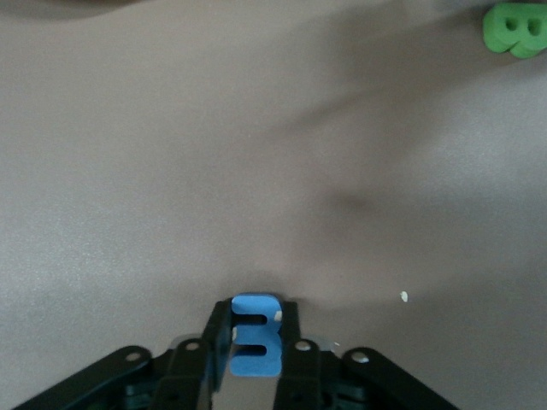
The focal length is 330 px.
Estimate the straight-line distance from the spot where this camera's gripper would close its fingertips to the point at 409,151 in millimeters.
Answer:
119

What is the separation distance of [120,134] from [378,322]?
155 mm

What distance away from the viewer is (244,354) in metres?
0.148

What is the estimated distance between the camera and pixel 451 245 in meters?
0.161

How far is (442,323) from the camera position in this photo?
158mm

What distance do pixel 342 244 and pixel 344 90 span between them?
78 mm

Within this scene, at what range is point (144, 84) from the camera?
166 millimetres

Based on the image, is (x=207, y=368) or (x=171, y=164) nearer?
(x=207, y=368)

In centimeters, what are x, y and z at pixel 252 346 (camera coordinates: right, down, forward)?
(-1.1, 6.4, 15.3)

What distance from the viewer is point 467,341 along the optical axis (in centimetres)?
15.7

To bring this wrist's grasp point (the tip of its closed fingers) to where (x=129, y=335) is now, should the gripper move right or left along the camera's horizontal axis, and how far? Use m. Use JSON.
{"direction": "left", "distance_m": 0.059}

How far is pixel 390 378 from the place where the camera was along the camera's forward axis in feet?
0.326

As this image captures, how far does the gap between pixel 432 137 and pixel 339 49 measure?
6.5 cm

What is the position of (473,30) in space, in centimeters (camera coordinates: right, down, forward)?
(10.3, -9.3, 17.1)

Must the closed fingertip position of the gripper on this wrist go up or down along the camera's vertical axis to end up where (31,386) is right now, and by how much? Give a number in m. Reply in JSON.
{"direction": "down", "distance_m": 0.020}

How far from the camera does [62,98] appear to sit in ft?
0.540

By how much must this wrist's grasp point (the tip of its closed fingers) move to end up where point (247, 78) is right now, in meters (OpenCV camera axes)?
(-0.004, -0.128, 0.003)

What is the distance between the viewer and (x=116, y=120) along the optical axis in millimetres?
164

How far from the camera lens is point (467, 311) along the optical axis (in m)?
0.158

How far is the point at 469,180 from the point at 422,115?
0.131ft

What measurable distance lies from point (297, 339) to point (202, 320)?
5.3cm

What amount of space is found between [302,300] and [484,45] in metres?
0.161

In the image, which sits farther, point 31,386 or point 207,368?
point 31,386

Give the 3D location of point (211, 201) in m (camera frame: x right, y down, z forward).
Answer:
(-0.031, -0.004, 0.161)
